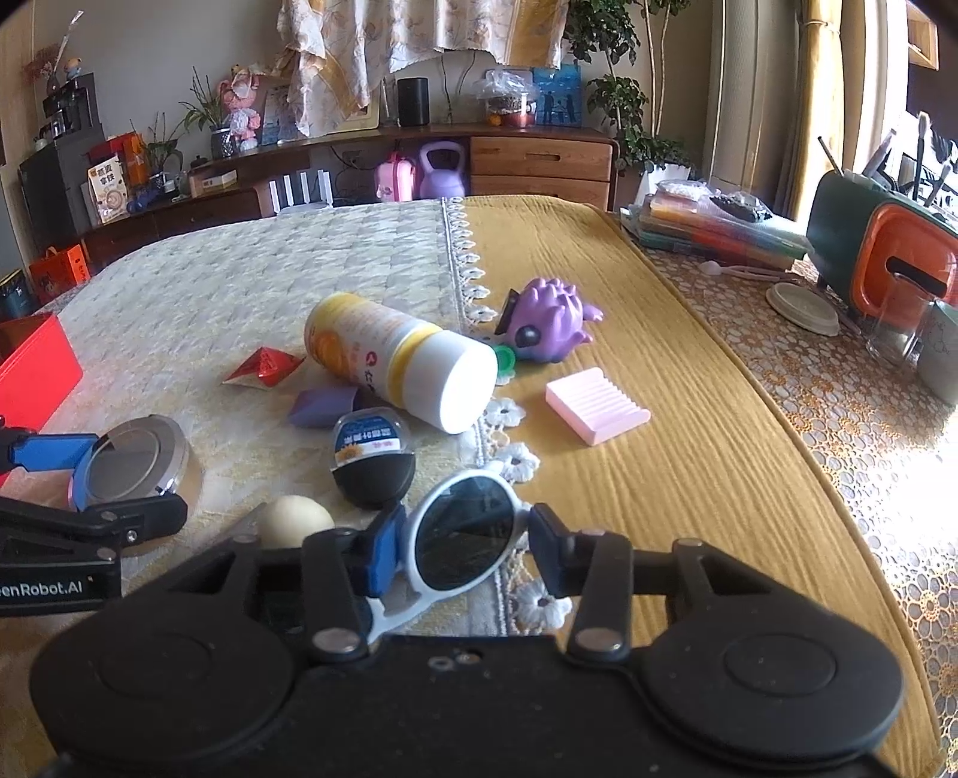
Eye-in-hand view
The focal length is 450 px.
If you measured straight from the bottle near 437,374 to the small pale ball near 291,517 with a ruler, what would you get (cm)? About 8.6 cm
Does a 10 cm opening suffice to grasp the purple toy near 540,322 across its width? Yep
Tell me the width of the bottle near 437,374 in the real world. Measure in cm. About 4.3 cm
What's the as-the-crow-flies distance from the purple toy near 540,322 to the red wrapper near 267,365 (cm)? About 15.4 cm
